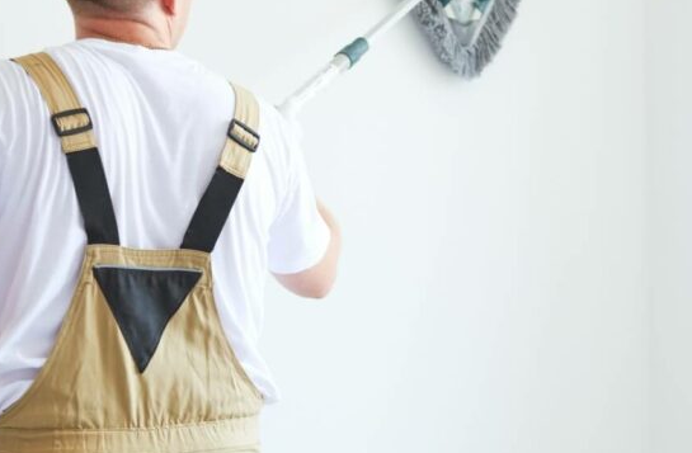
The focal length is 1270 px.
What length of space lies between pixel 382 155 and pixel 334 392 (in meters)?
0.40

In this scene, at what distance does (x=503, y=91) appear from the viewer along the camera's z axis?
2292mm

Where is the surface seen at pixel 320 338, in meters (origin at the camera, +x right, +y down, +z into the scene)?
(-0.04, 0.18, 2.06)

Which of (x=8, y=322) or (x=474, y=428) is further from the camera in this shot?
(x=474, y=428)

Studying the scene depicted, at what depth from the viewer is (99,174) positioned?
1.21m

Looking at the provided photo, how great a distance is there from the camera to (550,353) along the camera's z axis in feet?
7.61

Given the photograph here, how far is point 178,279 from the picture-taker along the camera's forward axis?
125cm

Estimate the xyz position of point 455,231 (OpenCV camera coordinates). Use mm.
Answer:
(191, 9, 2222)

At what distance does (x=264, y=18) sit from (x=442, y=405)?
72cm

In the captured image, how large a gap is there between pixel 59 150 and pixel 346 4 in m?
1.01

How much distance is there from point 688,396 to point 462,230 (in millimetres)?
547

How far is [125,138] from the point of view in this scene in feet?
4.04

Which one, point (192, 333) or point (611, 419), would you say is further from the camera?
point (611, 419)

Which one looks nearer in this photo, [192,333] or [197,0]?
[192,333]

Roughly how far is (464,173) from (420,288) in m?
0.22

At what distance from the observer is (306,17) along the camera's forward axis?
6.80 feet

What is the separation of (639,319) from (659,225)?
0.19m

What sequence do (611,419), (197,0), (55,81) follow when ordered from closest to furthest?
(55,81) → (197,0) → (611,419)

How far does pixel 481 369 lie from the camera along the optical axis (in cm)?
224

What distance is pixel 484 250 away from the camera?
2.25m

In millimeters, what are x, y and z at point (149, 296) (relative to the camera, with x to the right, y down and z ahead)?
(-188, 66, 1231)

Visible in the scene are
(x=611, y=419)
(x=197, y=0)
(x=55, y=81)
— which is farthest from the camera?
(x=611, y=419)

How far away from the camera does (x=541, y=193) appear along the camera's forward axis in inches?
91.6
